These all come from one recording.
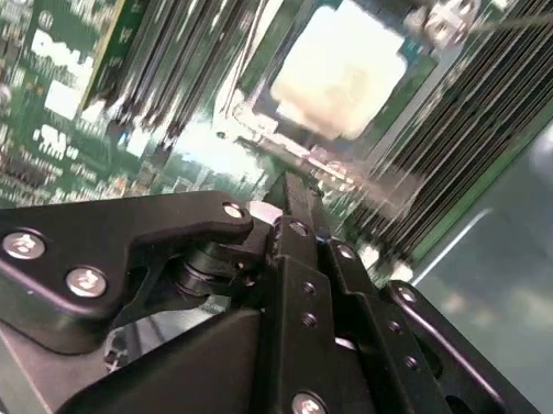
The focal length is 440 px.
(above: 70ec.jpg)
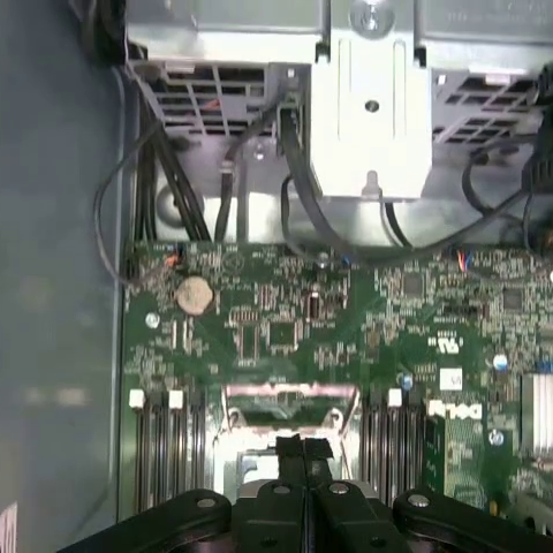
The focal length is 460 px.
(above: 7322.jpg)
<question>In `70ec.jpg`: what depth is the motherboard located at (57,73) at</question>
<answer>Approx. 184 millimeters.</answer>
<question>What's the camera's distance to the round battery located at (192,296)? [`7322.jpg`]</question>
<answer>Approx. 253 millimeters.</answer>
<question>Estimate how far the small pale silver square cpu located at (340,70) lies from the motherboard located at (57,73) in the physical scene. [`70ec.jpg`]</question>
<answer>Approx. 119 millimeters.</answer>
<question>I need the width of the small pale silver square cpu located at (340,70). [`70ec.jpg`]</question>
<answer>Approx. 43 millimeters.</answer>
